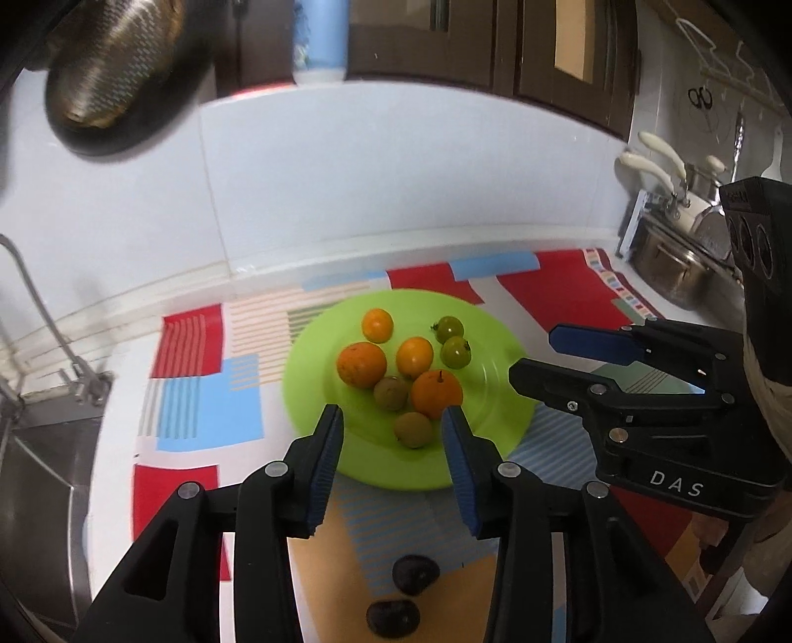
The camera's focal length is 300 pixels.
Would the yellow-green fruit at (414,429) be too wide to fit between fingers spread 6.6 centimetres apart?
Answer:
Nope
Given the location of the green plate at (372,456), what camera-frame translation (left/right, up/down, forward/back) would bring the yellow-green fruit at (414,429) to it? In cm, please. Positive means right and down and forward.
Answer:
[-2.9, +1.9, -0.5]
